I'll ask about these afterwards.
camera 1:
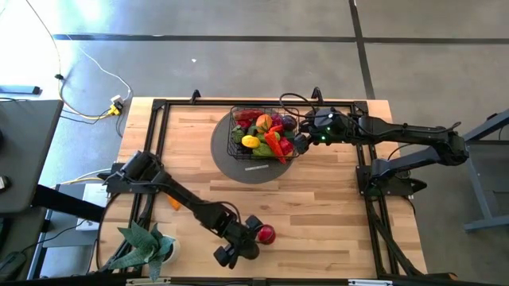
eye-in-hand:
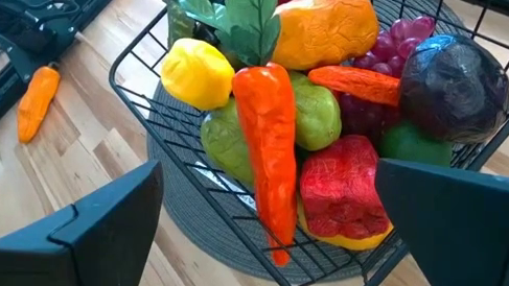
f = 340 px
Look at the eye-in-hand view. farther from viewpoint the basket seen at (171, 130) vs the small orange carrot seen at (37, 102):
small orange carrot
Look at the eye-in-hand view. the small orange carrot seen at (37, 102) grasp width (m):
0.044
